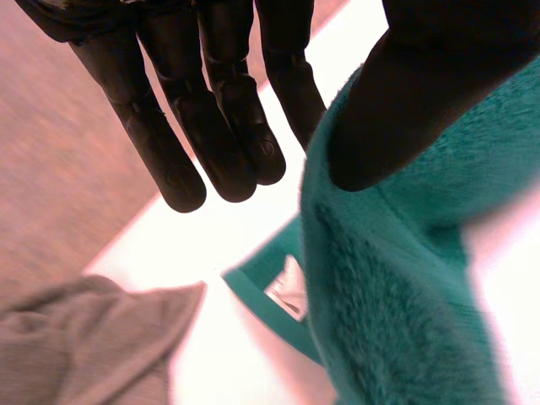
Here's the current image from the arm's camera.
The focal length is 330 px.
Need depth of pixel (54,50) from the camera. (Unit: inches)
21.0 in.
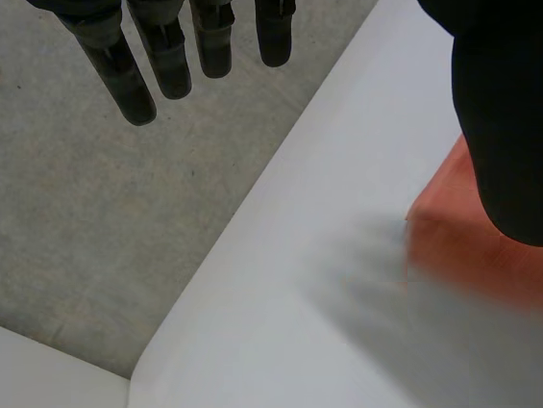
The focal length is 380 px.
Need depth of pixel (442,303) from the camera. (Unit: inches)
8.0 in.
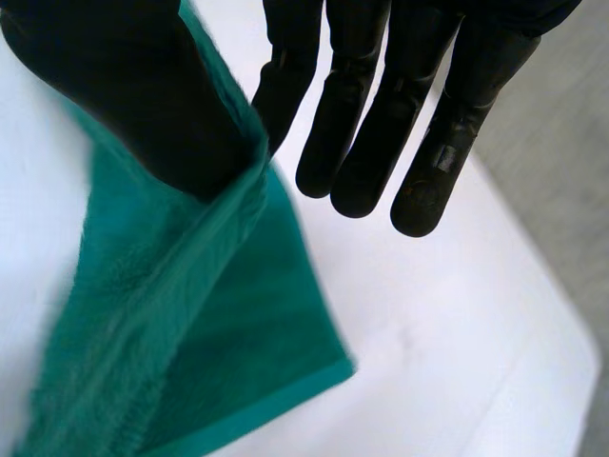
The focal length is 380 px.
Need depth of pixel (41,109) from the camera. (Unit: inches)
10.7 in.
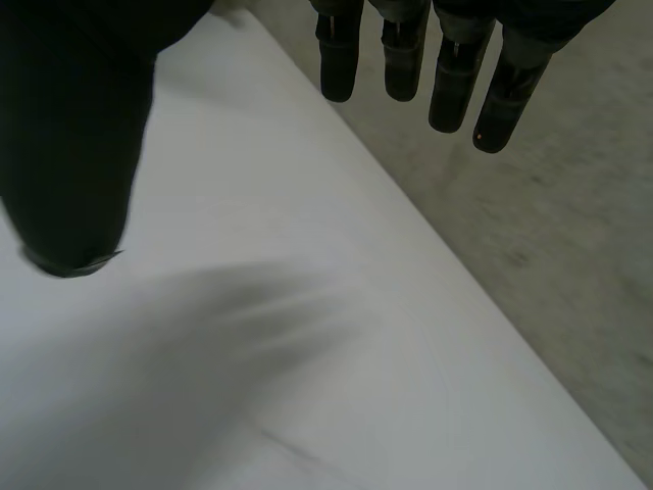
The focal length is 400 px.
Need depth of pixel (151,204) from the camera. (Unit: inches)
10.6 in.
